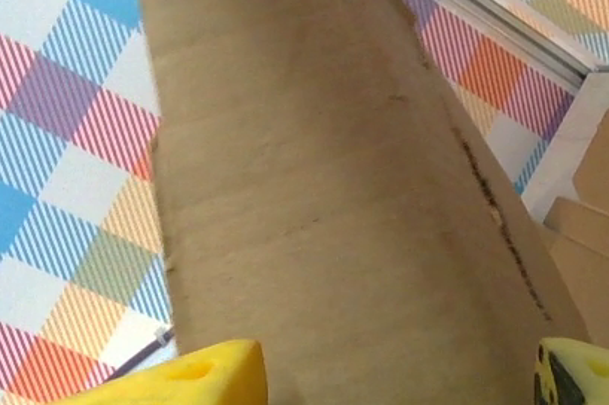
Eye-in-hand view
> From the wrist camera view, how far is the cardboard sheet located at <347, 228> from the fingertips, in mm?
30
